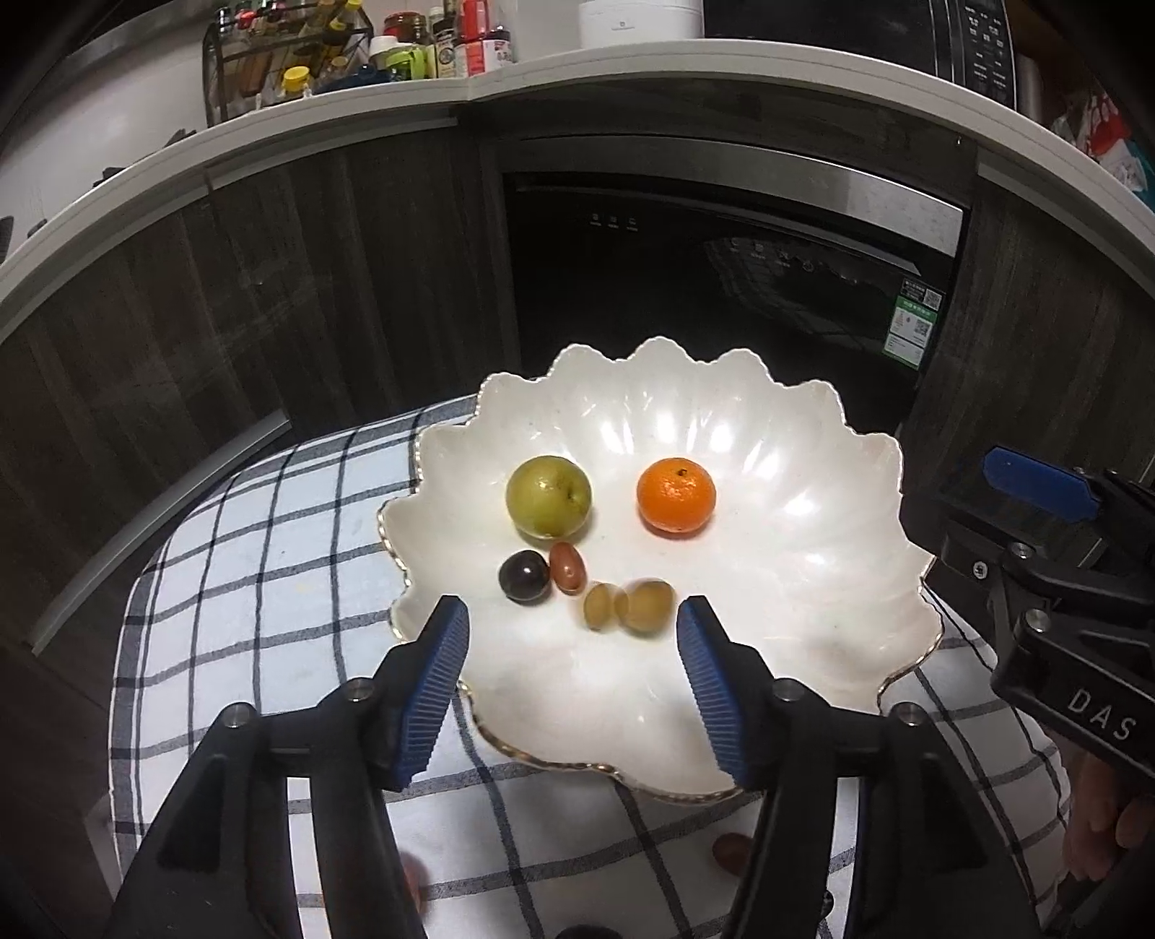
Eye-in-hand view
Could you tell me the width of the green fruit near (549, 495) in cm? Number only.
Answer: 4.9
Could you tell me the width of the dark grape near (522, 575) in cm? Number only.
Answer: 2.7
Could you tell me the width of the orange mandarin in cm? Number only.
Answer: 4.7
distance camera the black dishwasher
Report lengths in cm. Number only.
Answer: 43.4
Which is the more distant of the small red fruit near (731, 851) and the checked cloth?
Answer: checked cloth
What's the depth to the red grape near (567, 568) in cm? Number only.
Answer: 23.1
